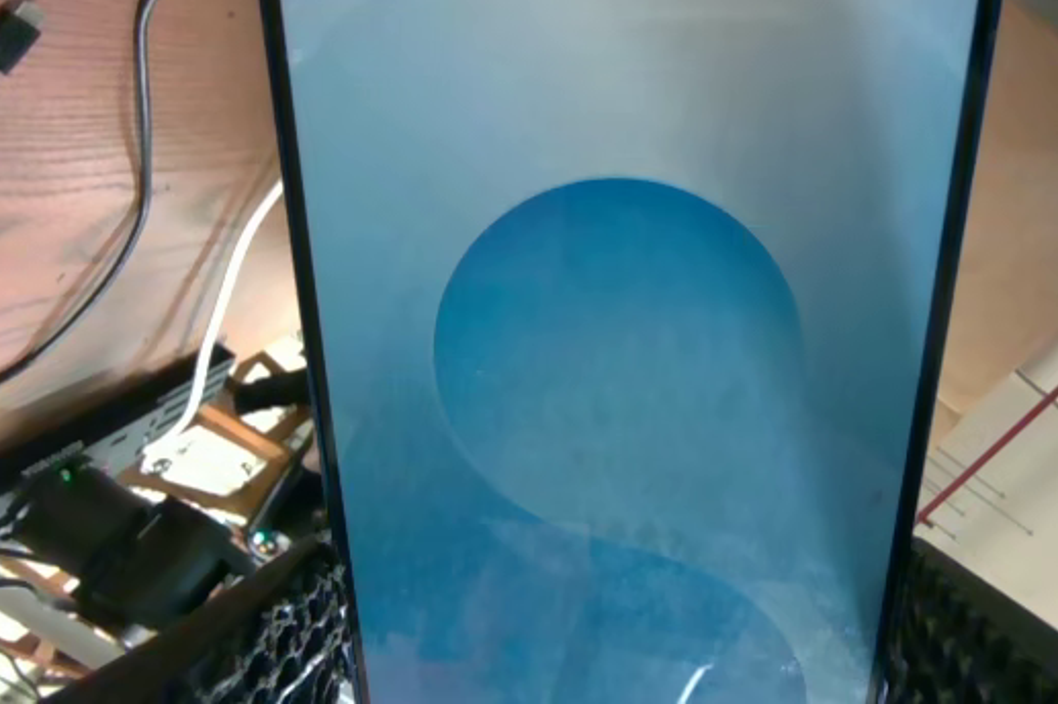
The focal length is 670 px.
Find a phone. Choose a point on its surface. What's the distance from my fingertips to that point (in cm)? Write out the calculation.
Where the fingertips would meet: at (614, 571), depth ≈ 9.5 cm
Phone: at (627, 162), depth ≈ 7.3 cm
Forward = object depth − fingertip depth = 7.3 − 9.5 = -2.2 cm
Right of the fingertips ≈ 0.2 cm
Down from the fingertips ≈ -5.3 cm
Distance = √(forward² + right² + down²) = √((-2.2)² + 0.2² + (-5.3)²) = 5.7 cm
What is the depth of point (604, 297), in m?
0.078
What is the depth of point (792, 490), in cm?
8.4
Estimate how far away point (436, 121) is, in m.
0.072
